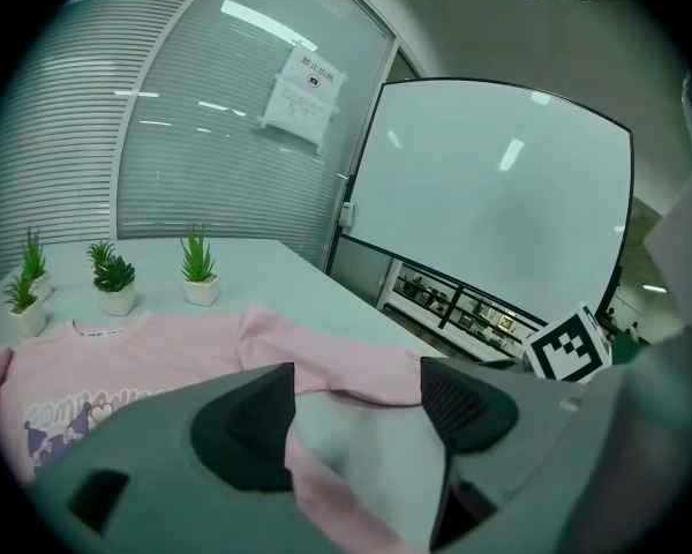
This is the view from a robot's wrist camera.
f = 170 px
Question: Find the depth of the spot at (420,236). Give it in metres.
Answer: That's 0.661 metres.

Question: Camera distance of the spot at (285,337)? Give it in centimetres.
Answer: Depth: 25.3 centimetres.

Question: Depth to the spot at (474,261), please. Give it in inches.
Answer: Its depth is about 21.3 inches.

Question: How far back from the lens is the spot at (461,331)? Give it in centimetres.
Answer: Close to 169.8 centimetres.

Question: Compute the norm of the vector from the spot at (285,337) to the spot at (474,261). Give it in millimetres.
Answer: 646 millimetres or so.

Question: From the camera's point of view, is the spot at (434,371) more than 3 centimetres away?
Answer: Yes

